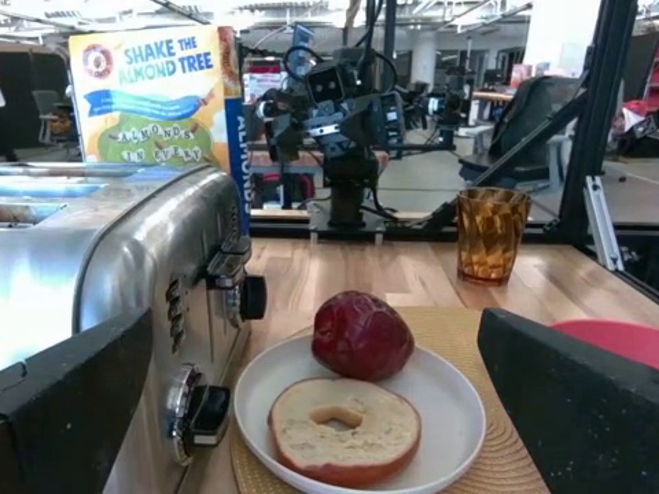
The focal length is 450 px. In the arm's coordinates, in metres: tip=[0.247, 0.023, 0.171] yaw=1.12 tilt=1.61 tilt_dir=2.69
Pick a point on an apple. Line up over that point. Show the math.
Apple: pixel (364, 340)
Where the gripper would land: below the image
Offset right in the image ≈ 0.049 m
Offset up in the image ≈ 0.216 m
Image right, in the arm's axes = (cos(yaw), sin(yaw)) = (cos(1.12), sin(1.12)) = (0.436, 0.900)
Image up, in the arm's axes = (-sin(yaw), cos(yaw)) = (-0.900, 0.436)
Move = offset right · image right + offset up · image up = 0.049 · (0.436, 0.900) + 0.216 · (-0.900, 0.436) = (-0.173, 0.138) m
Target = tip + move = (0.247, 0.023) + (-0.173, 0.138) = (0.074, 0.161) m
Length of the move = √((-0.173)² + 0.138²) = 0.221 m
Lined up before moving (within 0.02 m)? 0.221 ≥ 0.02, so no
